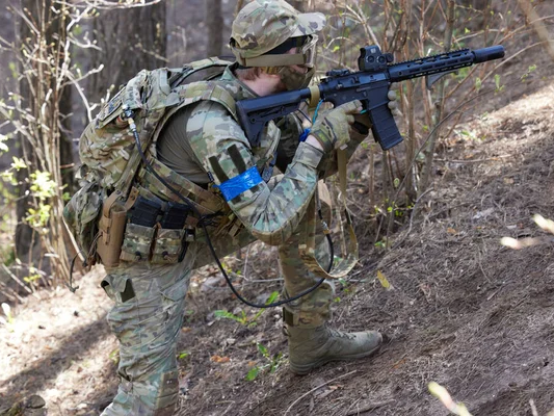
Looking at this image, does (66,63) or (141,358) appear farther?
(66,63)

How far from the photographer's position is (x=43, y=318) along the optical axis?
39.7 feet

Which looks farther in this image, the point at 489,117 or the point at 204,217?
the point at 489,117

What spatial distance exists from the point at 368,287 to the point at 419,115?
4060 mm

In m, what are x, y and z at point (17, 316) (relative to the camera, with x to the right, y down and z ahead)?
(-2.30, 0.96, 12.39)

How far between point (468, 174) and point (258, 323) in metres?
1.87

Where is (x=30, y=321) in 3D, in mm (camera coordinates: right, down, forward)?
(-2119, 979, 12059)

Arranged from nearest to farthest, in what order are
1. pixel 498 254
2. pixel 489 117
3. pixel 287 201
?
1. pixel 287 201
2. pixel 498 254
3. pixel 489 117

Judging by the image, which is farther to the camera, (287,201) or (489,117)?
(489,117)

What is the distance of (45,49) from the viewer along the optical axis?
450 inches

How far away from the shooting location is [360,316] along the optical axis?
28.4 ft

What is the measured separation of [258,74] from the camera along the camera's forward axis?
6593mm

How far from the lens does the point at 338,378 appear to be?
7564mm

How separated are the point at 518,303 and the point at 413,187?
113 inches

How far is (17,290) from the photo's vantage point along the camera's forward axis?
13588 millimetres

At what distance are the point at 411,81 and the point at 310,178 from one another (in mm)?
2745

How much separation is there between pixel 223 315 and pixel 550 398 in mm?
3519

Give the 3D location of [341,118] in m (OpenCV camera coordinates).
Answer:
(0.30, -0.42, 6.51)

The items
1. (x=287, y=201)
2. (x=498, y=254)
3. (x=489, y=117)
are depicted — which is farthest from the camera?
(x=489, y=117)

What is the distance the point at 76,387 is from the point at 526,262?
3759 mm

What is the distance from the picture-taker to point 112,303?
11860 millimetres

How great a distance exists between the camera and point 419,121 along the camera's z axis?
11.9m

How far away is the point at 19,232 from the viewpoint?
47.6 feet
